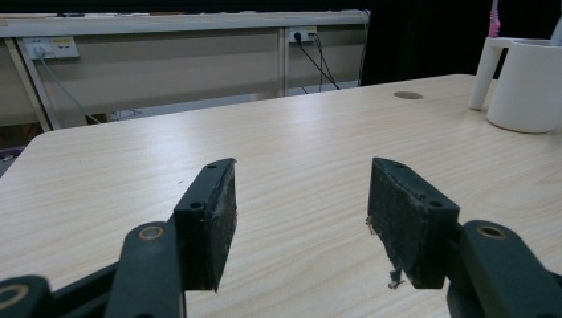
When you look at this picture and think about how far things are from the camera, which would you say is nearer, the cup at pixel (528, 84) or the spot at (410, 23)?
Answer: The cup at pixel (528, 84), by the look of it.
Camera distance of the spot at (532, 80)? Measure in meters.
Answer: About 0.316m from the camera.
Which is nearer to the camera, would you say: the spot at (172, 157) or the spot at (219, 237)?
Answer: The spot at (219, 237).
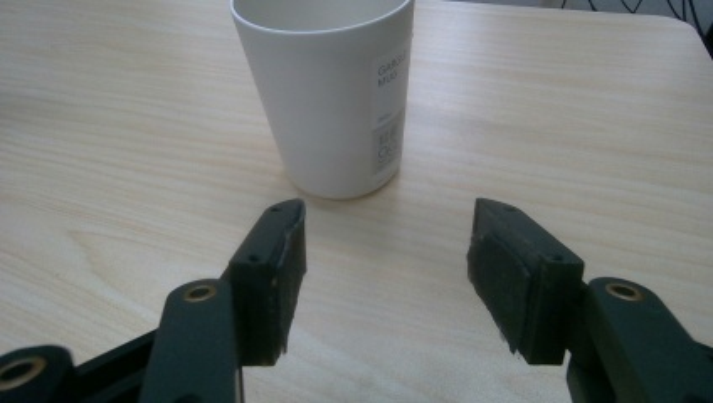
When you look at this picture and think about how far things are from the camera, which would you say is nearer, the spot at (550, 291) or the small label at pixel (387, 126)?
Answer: The spot at (550, 291), by the look of it.
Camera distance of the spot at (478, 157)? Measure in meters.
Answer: About 0.221m from the camera.
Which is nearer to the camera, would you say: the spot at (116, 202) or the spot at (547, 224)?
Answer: The spot at (547, 224).
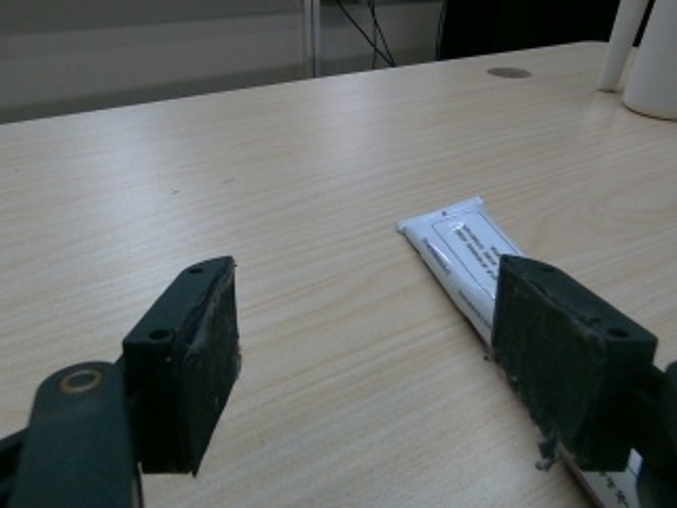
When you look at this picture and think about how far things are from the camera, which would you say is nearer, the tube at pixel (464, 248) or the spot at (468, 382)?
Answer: The spot at (468, 382), by the look of it.
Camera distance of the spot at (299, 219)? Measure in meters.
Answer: About 0.252m from the camera.
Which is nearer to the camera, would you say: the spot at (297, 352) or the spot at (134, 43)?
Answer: The spot at (297, 352).
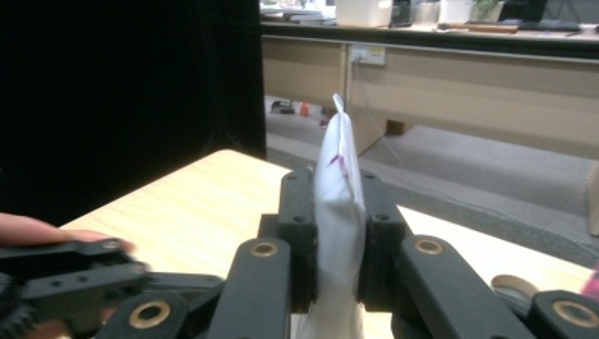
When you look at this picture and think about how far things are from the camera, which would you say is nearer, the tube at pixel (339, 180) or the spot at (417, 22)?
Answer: The tube at pixel (339, 180), by the look of it.
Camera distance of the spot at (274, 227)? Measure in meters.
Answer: About 0.082m from the camera.
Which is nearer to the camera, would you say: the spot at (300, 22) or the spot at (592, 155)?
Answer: The spot at (592, 155).
